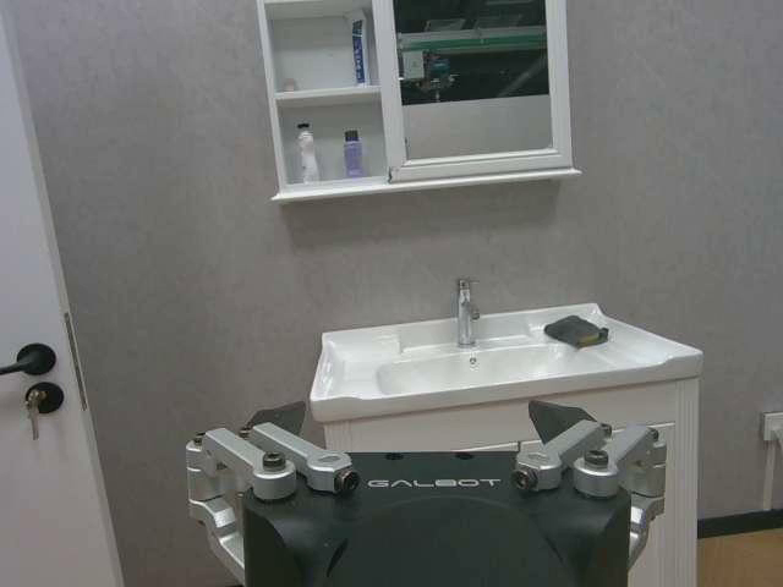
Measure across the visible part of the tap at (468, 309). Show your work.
Actual size: about 17.9 cm
Opposite edges: (468, 279), (468, 346)
Apparent size = 346 - 279 = 67 px
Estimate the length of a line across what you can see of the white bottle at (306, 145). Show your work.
Actual size: about 13.4 cm
Opposite edges: (304, 124), (311, 181)
Apparent size = sqrt((311 - 304)^2 + (181 - 124)^2) = 57 px
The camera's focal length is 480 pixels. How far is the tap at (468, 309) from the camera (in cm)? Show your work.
Distance = focal length * actual size / apparent size = 480 * 17.9 / 67 = 128.2 cm
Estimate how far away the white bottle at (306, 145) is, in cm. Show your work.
Distance = focal length * actual size / apparent size = 480 * 13.4 / 57 = 112.8 cm
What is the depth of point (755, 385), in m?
1.416
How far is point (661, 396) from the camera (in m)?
0.921
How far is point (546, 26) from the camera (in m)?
1.143
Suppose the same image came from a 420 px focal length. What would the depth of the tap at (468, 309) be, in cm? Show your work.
Distance = focal length * actual size / apparent size = 420 * 17.9 / 67 = 112.2 cm
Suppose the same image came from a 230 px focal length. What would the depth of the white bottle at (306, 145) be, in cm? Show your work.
Distance = focal length * actual size / apparent size = 230 * 13.4 / 57 = 54.1 cm
